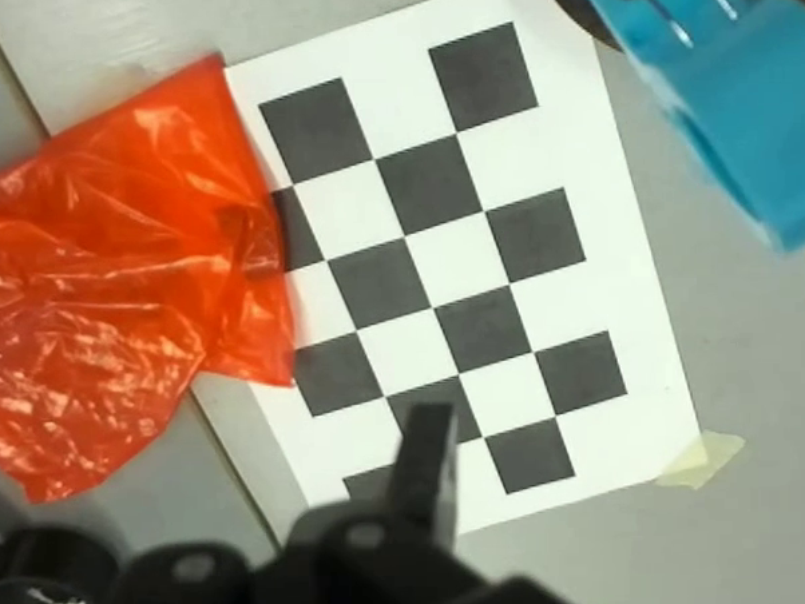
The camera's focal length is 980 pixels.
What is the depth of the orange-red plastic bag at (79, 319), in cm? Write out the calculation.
Real span: about 14.7 cm
Edge pixels: (11, 169), (139, 450)
Apparent span = sqrt((139 - 11)^2 + (450 - 169)^2) = 309 px
Depth = focal length * real span / apparent span = 980 * 14.7 / 309 = 46.6 cm
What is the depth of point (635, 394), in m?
0.516
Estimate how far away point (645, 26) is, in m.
0.177
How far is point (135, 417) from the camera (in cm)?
47.8
